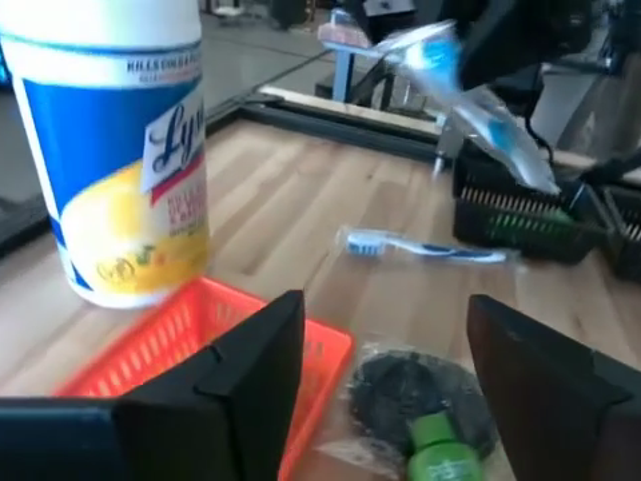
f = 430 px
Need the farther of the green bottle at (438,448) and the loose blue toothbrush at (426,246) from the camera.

The farther one is the loose blue toothbrush.

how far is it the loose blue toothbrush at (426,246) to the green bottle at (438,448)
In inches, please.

Somewhere around 8.8 inches.

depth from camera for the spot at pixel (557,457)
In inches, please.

2.6 inches.

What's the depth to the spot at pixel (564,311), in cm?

Its depth is about 36.7 centimetres.

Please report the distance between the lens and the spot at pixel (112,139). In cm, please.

The spot at pixel (112,139) sits about 25.1 centimetres away.

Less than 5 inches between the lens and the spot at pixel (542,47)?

No.

